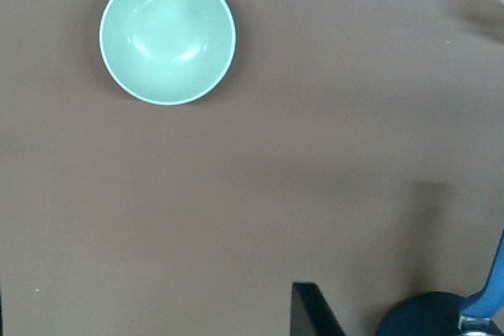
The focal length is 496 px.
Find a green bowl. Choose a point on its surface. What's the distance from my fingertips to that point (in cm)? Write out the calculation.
Where the fingertips would meet: pixel (150, 293), depth ≈ 16.4 cm
Green bowl: pixel (167, 36), depth ≈ 54.1 cm
Ahead = object depth - fingertip depth = 54.1 - 16.4 = 37.7 cm
Right of the fingertips ≈ -0.6 cm
Down from the fingertips ≈ -14.4 cm
Distance = √(ahead² + right² + down²) = √(37.7² + (-0.6)² + (-14.4)²) = 40.4 cm
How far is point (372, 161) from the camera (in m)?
0.583
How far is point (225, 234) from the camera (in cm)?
61.2
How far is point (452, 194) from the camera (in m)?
0.595
